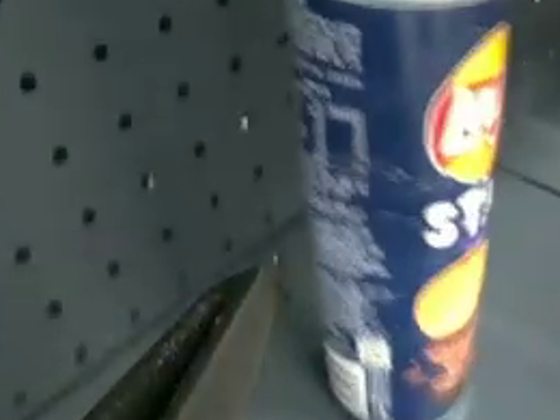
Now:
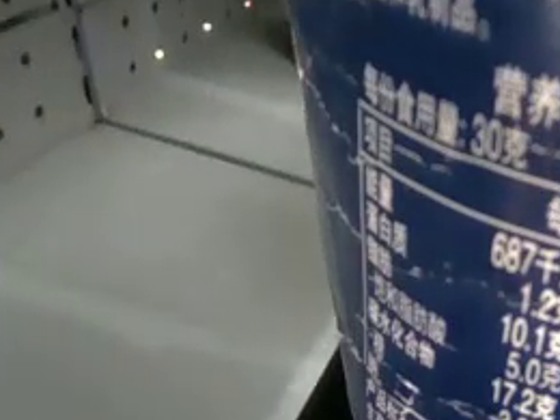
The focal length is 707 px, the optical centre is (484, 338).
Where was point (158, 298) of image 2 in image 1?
[533, 317]
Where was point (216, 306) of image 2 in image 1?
out of view
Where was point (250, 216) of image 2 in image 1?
out of view
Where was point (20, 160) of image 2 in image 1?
hidden
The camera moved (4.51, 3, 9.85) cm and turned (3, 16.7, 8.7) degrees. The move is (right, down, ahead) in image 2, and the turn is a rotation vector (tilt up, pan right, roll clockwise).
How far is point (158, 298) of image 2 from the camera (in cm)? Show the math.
Same point in image 1: (533, 317)
Lens distortion: small
Corrected for the turn = (533, 317) rotated by (-3, -16.7, -8.7) degrees = (324, 363)
Parallax in x = 324 - 158 = 166 px
Pixels from centre = 324 - 484 = -160 px
Depth = (focal length × move right - pixels from centre × move ahead) / parallax = (707 × 4.51 - (-160) × 9.85) / 166 = (3188.57 - (-1576)) / 166 = 4764.57 / 166 = 28.7 cm
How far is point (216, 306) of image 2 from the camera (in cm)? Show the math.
Same point in image 1: out of view, so can't triangulate
Depth by eye ≈ 28.6 cm
